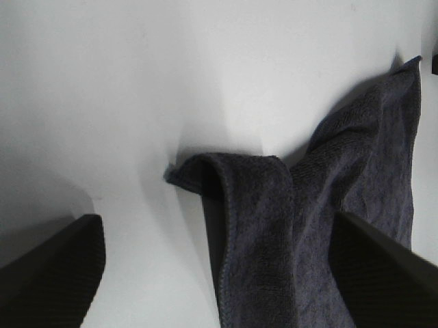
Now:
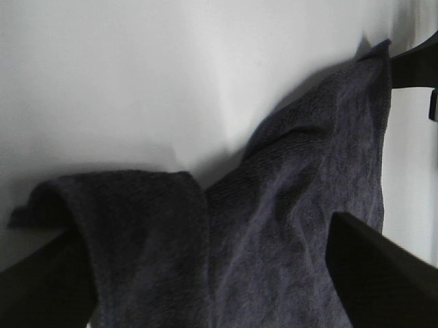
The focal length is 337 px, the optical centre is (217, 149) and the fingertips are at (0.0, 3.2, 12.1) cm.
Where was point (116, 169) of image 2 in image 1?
[231, 151]
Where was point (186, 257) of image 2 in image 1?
[278, 220]
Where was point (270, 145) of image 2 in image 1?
[331, 140]
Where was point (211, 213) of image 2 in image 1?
[294, 188]
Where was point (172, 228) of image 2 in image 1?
[272, 195]
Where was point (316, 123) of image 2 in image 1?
[365, 124]
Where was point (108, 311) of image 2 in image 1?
[231, 251]
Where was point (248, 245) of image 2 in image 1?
[312, 222]
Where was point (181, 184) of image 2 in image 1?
[276, 163]
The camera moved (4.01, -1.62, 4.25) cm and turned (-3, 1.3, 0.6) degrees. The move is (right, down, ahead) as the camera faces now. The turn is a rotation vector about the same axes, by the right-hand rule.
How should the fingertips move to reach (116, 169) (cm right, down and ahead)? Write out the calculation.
Same point in image 1: (231, 151)
Lens distortion: small
Without the rotation = (231, 151) rotated by (3, -1.3, -0.6) degrees = (223, 133)
Disparity in x = 223 - 116 = 107 px
Pixels from centre = 223 - 217 = 6 px
Depth = (focal length * move right - pixels from centre * move ahead) / disparity = (337 * 4.01 - 6 * 4.25) / 107 = (1351.37 - 25.5) / 107 = 1325.87 / 107 = 12.4 cm
Right of the camera = (x - centre x) * depth / focal length = (116 - 217) * 12.4 / 337 = -3.7 cm
Down from the camera = (y - centre y) * depth / focal length = (169 - 149) * 12.4 / 337 = 0.7 cm
Offset = (right, down, depth) - fingertips = (-3.7, 0.7, 12.4) - (0.0, 3.2, 12.1) = (-3.7, -2.5, 0.3) cm
If I closed now, would that point be between the fingertips? no
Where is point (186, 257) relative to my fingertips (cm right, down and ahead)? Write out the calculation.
Same point in image 1: (278, 220)
Lens distortion: small
Without the rotation = (278, 220) rotated by (3, -1.3, -0.6) degrees = (270, 201)
Disparity in x = 270 - 186 = 84 px
Pixels from centre = 270 - 217 = 53 px
Depth = (focal length * move right - pixels from centre * move ahead) / disparity = (337 * 4.01 - 53 * 4.25) / 84 = (1351.37 - 225.25) / 84 = 1126.12 / 84 = 13.4 cm
Right of the camera = (x - centre x) * depth / focal length = (186 - 217) * 13.4 / 337 = -1.2 cm
Down from the camera = (y - centre y) * depth / focal length = (257 - 149) * 13.4 / 337 = 4.3 cm
Offset = (right, down, depth) - fingertips = (-1.2, 4.3, 13.4) - (0.0, 3.2, 12.1) = (-1.2, 1.1, 1.3) cm
If I closed now, would that point be between the fingertips? maybe
